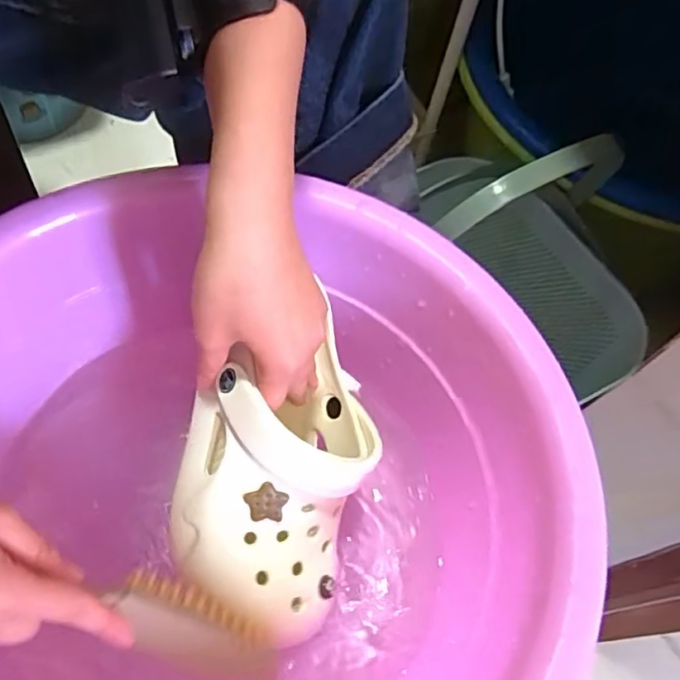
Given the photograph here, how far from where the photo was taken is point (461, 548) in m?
0.376

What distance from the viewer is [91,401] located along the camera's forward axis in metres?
0.430

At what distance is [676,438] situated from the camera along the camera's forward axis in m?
0.432

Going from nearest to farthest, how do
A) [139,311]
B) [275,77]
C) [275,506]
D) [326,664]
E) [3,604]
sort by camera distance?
[3,604]
[275,77]
[275,506]
[326,664]
[139,311]

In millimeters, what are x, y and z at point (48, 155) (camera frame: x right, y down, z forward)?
(-411, -247, 819)

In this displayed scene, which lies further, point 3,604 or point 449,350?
point 449,350

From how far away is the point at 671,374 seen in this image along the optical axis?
0.418 m

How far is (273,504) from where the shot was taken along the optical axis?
33.4 cm

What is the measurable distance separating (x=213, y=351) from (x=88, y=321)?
0.477ft

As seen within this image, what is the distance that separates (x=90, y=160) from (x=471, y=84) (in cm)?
51.7

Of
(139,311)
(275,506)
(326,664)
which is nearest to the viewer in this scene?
(275,506)

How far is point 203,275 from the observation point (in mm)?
298

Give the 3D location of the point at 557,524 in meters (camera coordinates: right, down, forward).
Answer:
(0.111, 0.099, 0.303)

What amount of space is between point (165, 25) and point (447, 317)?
220 mm

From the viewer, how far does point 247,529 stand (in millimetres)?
332

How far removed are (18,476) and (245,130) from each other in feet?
0.946

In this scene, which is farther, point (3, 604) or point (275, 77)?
point (275, 77)

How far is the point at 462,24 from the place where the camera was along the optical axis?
2.226 ft

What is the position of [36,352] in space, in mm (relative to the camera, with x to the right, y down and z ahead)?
(-216, 11, 387)

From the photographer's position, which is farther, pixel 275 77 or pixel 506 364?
pixel 506 364

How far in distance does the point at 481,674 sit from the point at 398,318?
23.0 centimetres

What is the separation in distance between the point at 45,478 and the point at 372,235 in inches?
11.46

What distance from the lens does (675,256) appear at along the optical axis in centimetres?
92.9
